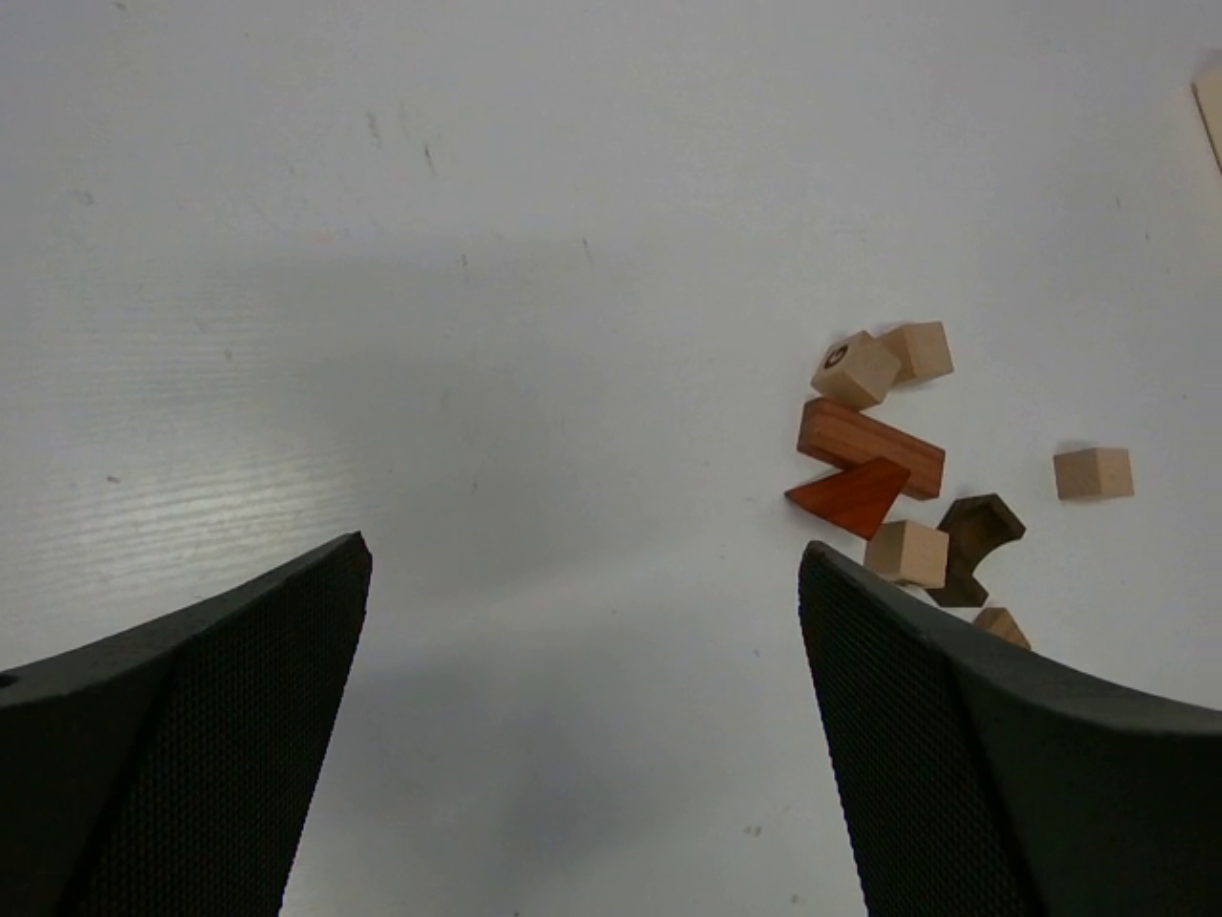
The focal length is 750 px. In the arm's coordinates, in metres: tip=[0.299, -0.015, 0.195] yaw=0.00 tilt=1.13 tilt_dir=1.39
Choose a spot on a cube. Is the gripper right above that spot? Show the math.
Cube: pixel (905, 553)
Going straight down, the gripper lands at: (440, 591)
Error right in the picture ≈ 0.232 m
Error up in the picture ≈ 0.024 m
Picture right, in the arm's axes = (cos(yaw), sin(yaw)) = (cos(0.00), sin(0.00)) = (1.000, 0.000)
Picture up, in the arm's axes = (-sin(yaw), cos(yaw)) = (0.000, 1.000)
Move = error right * picture right + error up * picture up = 0.232 * (1.000, 0.000) + 0.024 * (0.000, 1.000) = (0.232, 0.024) m
Goal = tip + move = (0.299, -0.015) + (0.232, 0.024) = (0.531, 0.009) m
Length of the move = sqrt(0.232^2 + 0.024^2) = 0.233 m
Lined up (within 0.02 m)? 0.233 >= 0.02, so no
